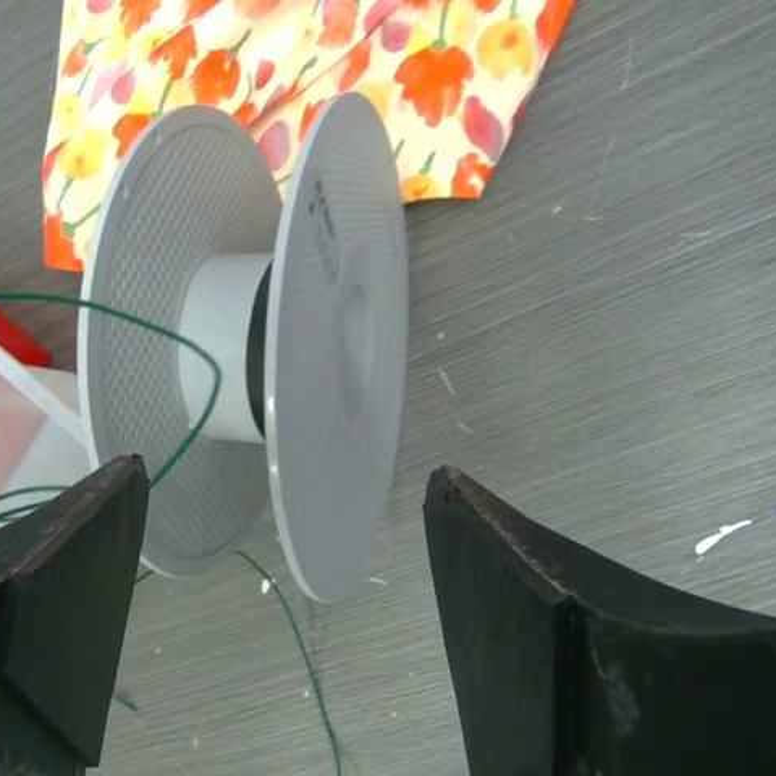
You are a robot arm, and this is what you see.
- In a horizontally flipped copy of this photo, which side would the spool at (340, 325) be on compared with the hub at (222, 348), left or right?
1. right
2. left
- 2
- Using column numbers that increase to the right, is the column of the hub at (222, 348) the smaller number compared with the spool at (340, 325)?
1. no
2. yes
- 2
